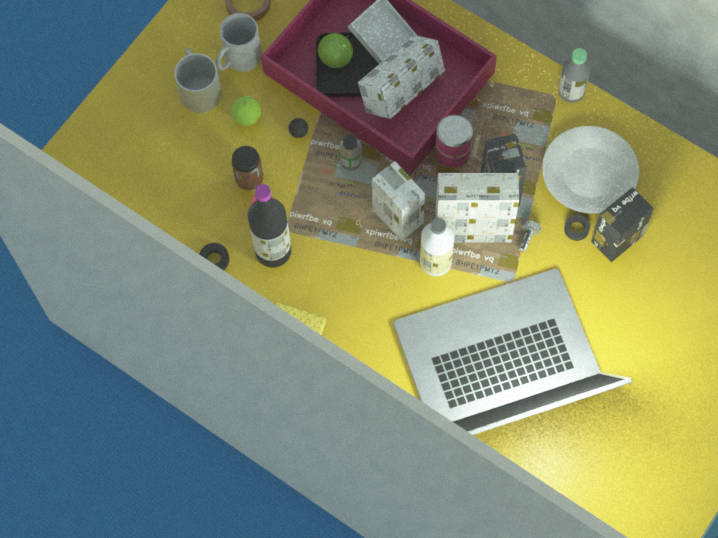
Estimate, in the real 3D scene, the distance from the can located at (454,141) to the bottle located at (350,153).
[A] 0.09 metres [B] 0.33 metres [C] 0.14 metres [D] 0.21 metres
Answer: D
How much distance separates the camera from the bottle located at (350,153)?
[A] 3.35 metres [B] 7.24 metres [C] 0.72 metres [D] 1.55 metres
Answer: A
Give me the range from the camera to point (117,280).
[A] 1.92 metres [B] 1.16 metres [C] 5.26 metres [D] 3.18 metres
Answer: D
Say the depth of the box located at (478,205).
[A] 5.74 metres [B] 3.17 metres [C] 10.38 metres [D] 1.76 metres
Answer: B
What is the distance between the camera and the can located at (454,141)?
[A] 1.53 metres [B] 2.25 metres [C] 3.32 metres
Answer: C
